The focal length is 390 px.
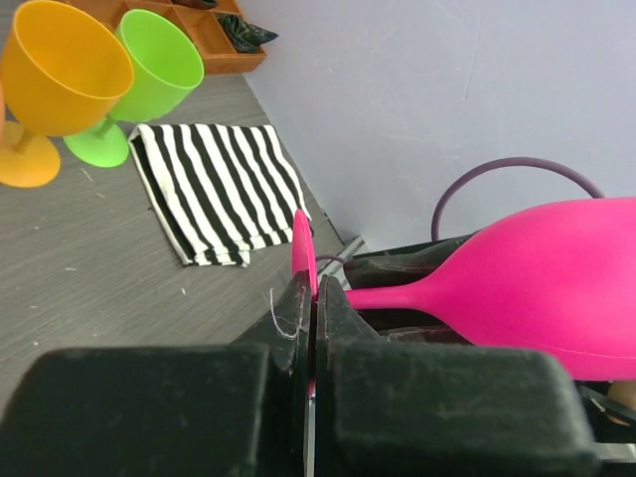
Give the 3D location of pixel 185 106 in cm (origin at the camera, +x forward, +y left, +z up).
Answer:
(58.6, 20.1, 20.2)

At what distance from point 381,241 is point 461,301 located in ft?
2.13

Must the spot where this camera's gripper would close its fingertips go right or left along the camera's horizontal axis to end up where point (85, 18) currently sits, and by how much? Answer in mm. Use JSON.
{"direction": "left", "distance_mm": 186}

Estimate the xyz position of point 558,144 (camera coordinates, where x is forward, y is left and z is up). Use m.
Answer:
(0.596, -0.373, 0.148)

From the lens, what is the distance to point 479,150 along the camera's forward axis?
2.134 ft

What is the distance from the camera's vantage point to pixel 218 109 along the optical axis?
0.64 metres

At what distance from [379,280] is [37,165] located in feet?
1.29

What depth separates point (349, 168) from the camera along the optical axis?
0.77 metres

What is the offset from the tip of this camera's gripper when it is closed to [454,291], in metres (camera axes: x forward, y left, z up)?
(0.007, -0.057, -0.004)

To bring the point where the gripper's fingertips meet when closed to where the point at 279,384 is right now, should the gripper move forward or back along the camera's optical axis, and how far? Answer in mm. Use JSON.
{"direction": "back", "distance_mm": 105}

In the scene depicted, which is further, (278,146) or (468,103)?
(278,146)

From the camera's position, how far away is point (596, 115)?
561 mm

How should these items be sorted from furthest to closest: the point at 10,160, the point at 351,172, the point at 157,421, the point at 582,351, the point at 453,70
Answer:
1. the point at 351,172
2. the point at 453,70
3. the point at 10,160
4. the point at 582,351
5. the point at 157,421

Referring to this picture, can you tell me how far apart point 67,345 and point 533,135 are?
26.69 inches

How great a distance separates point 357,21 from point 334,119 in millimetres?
169

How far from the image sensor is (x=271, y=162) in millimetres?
680

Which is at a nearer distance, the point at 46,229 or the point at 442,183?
the point at 46,229

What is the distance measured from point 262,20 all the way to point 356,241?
1.509ft

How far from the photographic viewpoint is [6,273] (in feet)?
1.14

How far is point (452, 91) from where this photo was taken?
24.94 inches

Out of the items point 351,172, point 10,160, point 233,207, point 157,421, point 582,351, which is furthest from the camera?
point 351,172

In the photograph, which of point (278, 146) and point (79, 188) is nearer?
point (79, 188)

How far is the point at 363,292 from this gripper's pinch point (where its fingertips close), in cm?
2.4

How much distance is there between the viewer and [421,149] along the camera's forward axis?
69.1 centimetres

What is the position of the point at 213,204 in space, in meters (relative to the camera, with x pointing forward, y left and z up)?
(0.546, 0.147, 0.051)

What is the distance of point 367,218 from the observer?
792 mm

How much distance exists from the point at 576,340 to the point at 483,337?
3.2cm
